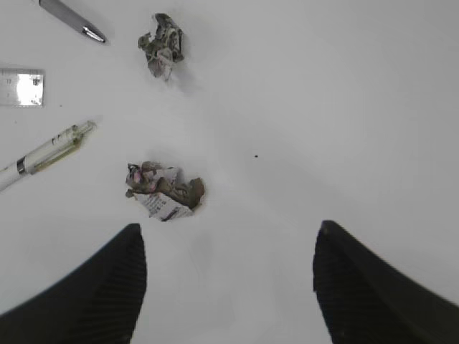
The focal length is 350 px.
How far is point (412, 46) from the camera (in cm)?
25.7
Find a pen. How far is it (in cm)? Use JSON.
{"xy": [64, 143], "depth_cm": 26.0}
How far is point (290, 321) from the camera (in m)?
0.260
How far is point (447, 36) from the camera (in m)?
0.255
